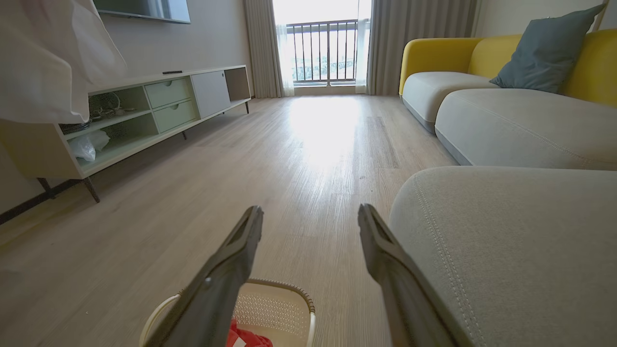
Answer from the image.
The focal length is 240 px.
[request] what depth is the basket located at (284, 309) at
Use meters. Leave out the unit.
[reply] 0.48
[request] camera to the point at (491, 14) distance pls
Use meters. Leave out the unit.
[reply] 2.48
[request] Give me the direct distance from the low TV cabinet located at (158, 106) to the basket located at (284, 309). Use meters. Leave out the unit.
[reply] 1.41
[request] The point at (99, 276) vs the low TV cabinet located at (158, 106): is the first one farther from the camera?
[reply] No.
[request] Compare the depth of the point at (162, 207) and the point at (384, 43); which is closer to the camera?
[reply] point at (162, 207)
